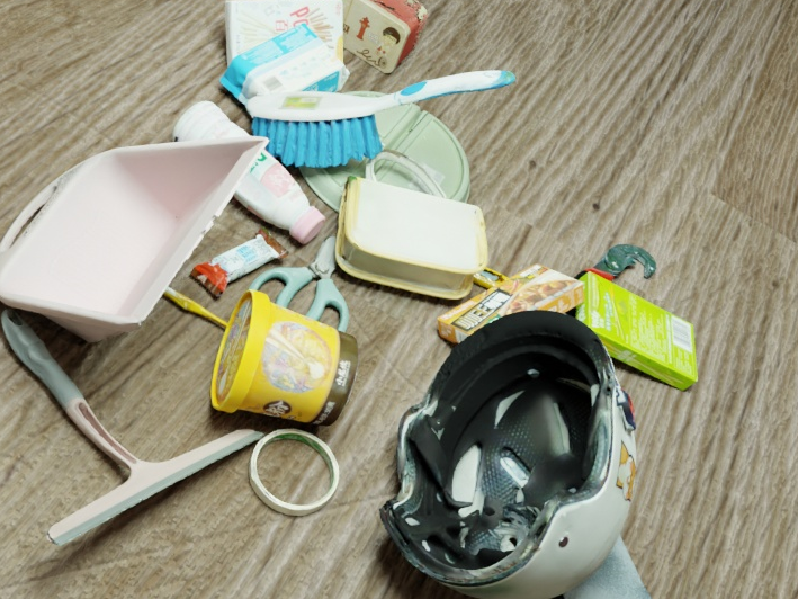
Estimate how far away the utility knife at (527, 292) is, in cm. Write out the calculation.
Opposite edges: (480, 295), (582, 290)
True size parallel to the image plane ≈ 11.7 cm
Apparent size = √((582 - 480)² + (295 - 290)²) = 102 px
Focal length ≈ 1030 px
Depth = focal length × true size / apparent size = 1030 × 11.7 / 102 = 118.1 cm
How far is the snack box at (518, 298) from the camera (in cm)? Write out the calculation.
Opposite edges: (437, 322), (582, 282)
True size parallel to the image plane ≈ 16.5 cm
Apparent size = √((582 - 437)² + (322 - 282)²) = 150 px
Depth = focal length × true size / apparent size = 1030 × 16.5 / 150 = 113.3 cm
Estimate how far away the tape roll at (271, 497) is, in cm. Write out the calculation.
Opposite edges: (248, 473), (340, 473)
True size parallel to the image plane ≈ 8.7 cm
Apparent size = 340 - 248 = 92 px
Depth = focal length × true size / apparent size = 1030 × 8.7 / 92 = 97.4 cm
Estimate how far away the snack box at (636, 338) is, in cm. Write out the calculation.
Opposite edges: (578, 307), (697, 370)
True size parallel to the image plane ≈ 15.5 cm
Apparent size = √((697 - 578)² + (370 - 307)²) = 135 px
Depth = focal length × true size / apparent size = 1030 × 15.5 / 135 = 118.3 cm
